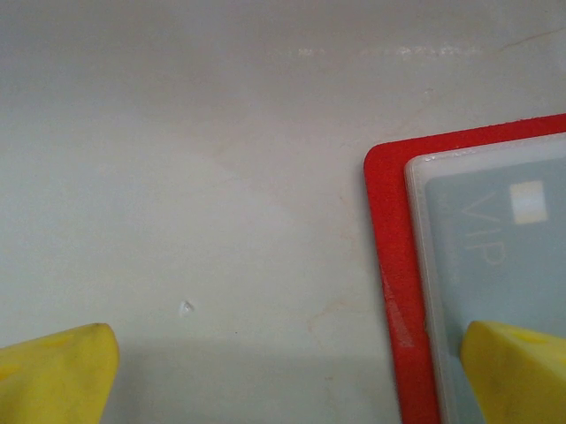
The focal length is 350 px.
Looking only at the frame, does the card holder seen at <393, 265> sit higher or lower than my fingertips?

Higher

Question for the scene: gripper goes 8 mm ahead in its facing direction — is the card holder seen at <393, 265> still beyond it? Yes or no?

Yes

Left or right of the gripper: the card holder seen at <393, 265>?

right

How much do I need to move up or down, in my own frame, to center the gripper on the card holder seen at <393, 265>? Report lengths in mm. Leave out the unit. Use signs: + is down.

-12

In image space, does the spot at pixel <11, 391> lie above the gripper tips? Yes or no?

No

